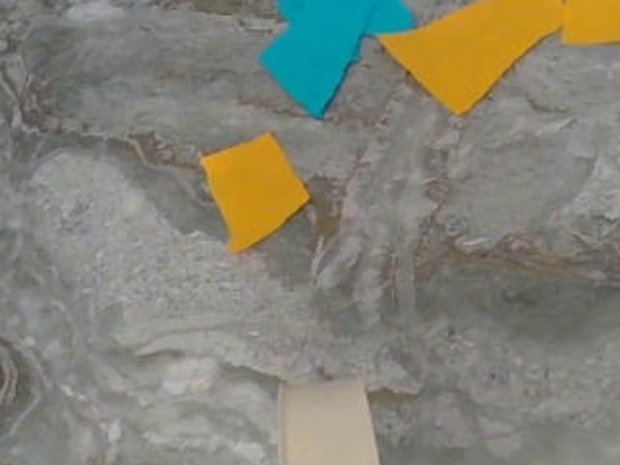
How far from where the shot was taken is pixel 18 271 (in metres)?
0.358

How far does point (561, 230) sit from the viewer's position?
0.912ft

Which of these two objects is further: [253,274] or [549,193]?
[253,274]

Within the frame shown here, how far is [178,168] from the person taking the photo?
355 mm

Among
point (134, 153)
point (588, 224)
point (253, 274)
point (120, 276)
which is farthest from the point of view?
point (134, 153)

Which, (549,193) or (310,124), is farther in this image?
(310,124)

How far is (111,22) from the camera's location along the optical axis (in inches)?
16.47

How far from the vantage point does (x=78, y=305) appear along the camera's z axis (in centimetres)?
33.7

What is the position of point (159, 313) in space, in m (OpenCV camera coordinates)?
(-0.063, 0.034, 0.321)

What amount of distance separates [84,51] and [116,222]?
4.56 inches

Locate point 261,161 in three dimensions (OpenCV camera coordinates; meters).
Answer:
(-0.021, -0.031, 0.339)

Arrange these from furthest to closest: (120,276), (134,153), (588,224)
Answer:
(134,153)
(120,276)
(588,224)

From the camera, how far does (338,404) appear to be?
174 millimetres

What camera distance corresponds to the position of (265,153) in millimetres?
341

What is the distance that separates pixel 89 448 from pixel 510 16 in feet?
0.835

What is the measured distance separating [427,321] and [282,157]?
0.340 ft

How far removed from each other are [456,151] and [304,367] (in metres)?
0.108

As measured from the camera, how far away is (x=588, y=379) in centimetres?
25.0

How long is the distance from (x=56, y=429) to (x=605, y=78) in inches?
10.47

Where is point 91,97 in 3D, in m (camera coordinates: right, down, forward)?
(-0.111, -0.068, 0.396)

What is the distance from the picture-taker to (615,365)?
24.9 cm

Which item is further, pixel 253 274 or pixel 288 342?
pixel 253 274

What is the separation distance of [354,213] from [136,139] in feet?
0.406
